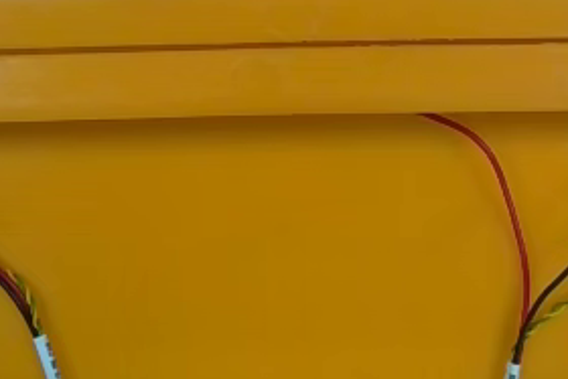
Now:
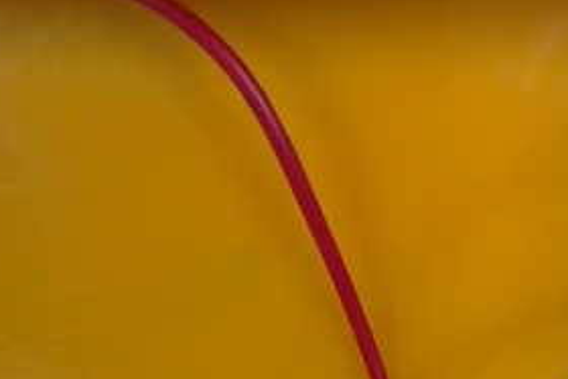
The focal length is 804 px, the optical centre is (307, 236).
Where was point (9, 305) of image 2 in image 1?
[390, 232]
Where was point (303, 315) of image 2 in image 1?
[495, 232]
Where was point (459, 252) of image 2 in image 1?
[550, 208]
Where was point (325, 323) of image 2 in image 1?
[503, 235]
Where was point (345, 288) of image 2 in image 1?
[512, 221]
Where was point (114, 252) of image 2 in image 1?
[430, 211]
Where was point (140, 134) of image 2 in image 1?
[443, 170]
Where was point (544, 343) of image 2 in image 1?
out of view
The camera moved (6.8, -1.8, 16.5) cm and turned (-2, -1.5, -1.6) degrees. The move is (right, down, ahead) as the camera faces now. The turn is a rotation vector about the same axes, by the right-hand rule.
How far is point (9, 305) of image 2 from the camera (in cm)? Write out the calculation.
In image 1: (390, 232)
Lens distortion: small
Without the rotation = (390, 232) rotated by (2, 1.5, 1.6) degrees = (412, 206)
Disparity in x = 412 - 9 = 403 px
Pixels from centre = 412 - 307 = 105 px
Depth = (focal length * move right - pixels from centre * move ahead) / disparity = (804 * 6.8 - 105 * 16.5) / 403 = (5467.2 - 1732.5) / 403 = 3734.7 / 403 = 9.3 cm
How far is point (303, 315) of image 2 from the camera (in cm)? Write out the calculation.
In image 1: (495, 232)
Lens distortion: small
Without the rotation = (495, 232) rotated by (2, 1.5, 1.6) degrees = (518, 209)
Disparity in x = 518 - 303 = 215 px
Pixels from centre = 518 - 307 = 211 px
Depth = (focal length * move right - pixels from centre * move ahead) / disparity = (804 * 6.8 - 211 * 16.5) / 215 = (5467.2 - 3481.5) / 215 = 1985.7 / 215 = 9.2 cm
